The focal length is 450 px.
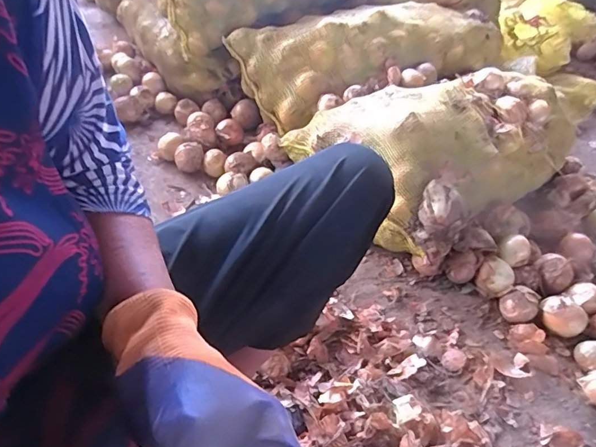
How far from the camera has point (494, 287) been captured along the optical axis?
84.9cm

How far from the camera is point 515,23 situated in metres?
1.533

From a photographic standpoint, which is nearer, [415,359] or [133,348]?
[133,348]

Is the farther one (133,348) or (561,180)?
(561,180)

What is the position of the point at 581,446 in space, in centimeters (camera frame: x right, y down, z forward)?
(42.5, 33.6, 65.8)

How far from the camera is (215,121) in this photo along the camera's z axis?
120.6 centimetres

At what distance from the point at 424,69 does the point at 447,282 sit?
1.690ft

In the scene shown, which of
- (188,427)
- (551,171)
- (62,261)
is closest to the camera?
(188,427)

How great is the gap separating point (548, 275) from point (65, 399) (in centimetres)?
86.0

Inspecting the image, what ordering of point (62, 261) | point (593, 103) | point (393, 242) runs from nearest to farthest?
point (62, 261), point (393, 242), point (593, 103)

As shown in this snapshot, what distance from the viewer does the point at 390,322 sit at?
79.8 centimetres

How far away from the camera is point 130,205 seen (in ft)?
1.108

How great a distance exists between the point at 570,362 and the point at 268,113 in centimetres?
84.0

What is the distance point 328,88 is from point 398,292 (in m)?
0.502

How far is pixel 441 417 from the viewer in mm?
639

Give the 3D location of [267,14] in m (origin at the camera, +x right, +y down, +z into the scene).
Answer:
(-0.083, -0.547, 1.214)

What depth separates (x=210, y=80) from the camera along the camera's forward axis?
1.247 meters

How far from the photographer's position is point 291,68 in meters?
1.064

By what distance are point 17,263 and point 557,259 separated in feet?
3.003

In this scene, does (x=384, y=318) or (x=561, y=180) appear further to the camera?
(x=561, y=180)

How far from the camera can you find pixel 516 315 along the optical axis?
2.678 feet

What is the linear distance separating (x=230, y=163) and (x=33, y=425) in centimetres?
82.4

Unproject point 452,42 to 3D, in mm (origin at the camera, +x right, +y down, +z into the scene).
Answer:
(375, -438, 1135)
